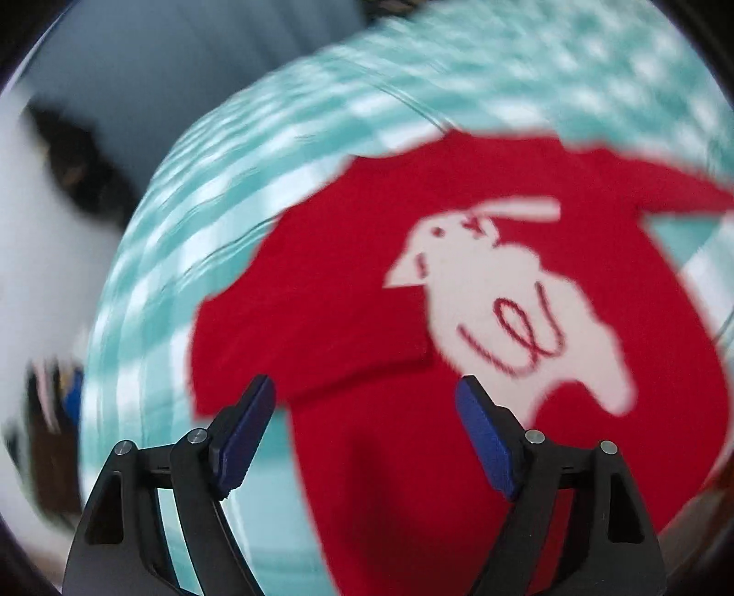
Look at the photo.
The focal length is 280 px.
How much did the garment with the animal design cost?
The photo can't show what the garment cost.
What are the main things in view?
A garment, a checked cloth and two gripper fingers
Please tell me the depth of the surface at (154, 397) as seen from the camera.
Approx. 279 millimetres
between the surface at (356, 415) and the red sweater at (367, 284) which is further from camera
The red sweater at (367, 284)
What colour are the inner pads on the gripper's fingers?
The pads are blue.
